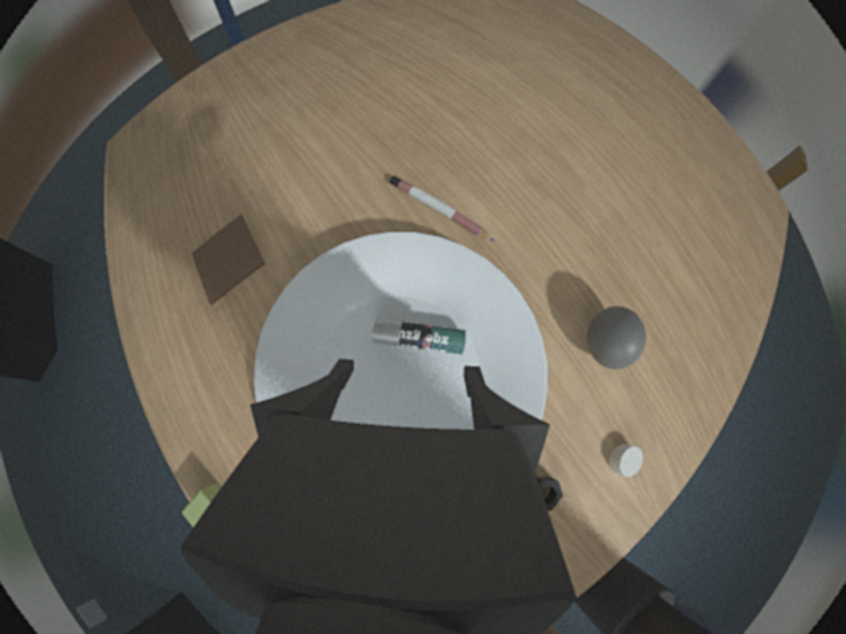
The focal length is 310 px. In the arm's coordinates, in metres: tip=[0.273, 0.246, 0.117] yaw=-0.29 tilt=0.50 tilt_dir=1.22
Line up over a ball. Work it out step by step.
Ball: at (616, 337)
Spot straight below the gripper: (409, 371)
Error right in the picture ≈ 0.147 m
Error up in the picture ≈ 0.025 m
Picture right, in the arm's axes = (cos(yaw), sin(yaw)) = (cos(-0.29), sin(-0.29)) = (0.958, -0.286)
Picture up, in the arm's axes = (-sin(yaw), cos(yaw)) = (0.286, 0.958)
Move = error right · picture right + error up · picture up = 0.147 · (0.958, -0.286) + 0.025 · (0.286, 0.958) = (0.148, -0.018) m
New position = tip + move = (0.273, 0.246) + (0.148, -0.018) = (0.421, 0.228) m
Distance to move = √(0.148² + (-0.018)²) = 0.149 m
Lined up to begin with (within 0.02 m)? 0.149 ≥ 0.02, so no
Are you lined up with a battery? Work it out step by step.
Battery: at (419, 336)
Spot straight below the gripper: (409, 371)
Error right in the picture ≈ 0.005 m
Error up in the picture ≈ 0.024 m
Picture right, in the arm's axes = (cos(yaw), sin(yaw)) = (cos(-0.29), sin(-0.29)) = (0.958, -0.286)
Picture up, in the arm's axes = (-sin(yaw), cos(yaw)) = (0.286, 0.958)
Move = error right · picture right + error up · picture up = 0.005 · (0.958, -0.286) + 0.024 · (0.286, 0.958) = (0.012, 0.022) m
New position = tip + move = (0.273, 0.246) + (0.012, 0.022) = (0.285, 0.268) m
Distance to move = √(0.012² + 0.022²) = 0.025 m
Lined up (within 0.02 m)? 0.025 ≥ 0.02, so no
